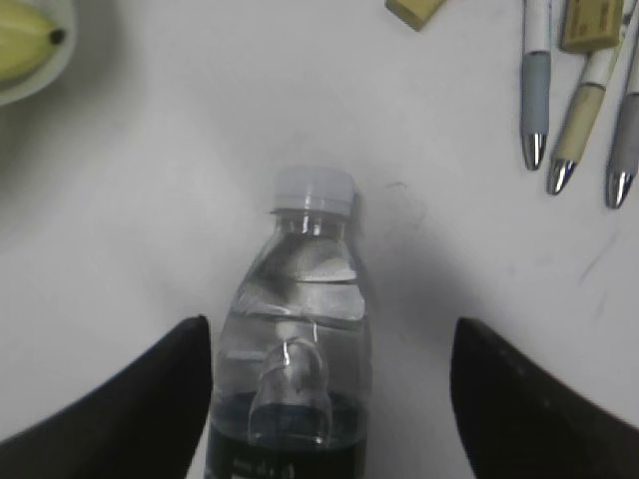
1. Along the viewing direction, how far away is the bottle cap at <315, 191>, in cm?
20.4 cm
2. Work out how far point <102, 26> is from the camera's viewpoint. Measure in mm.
220 mm
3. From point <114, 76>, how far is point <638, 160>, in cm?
23.7 cm
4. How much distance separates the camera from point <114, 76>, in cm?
21.9 cm
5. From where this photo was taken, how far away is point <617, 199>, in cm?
22.1 cm
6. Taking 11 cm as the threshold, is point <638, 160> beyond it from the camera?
yes
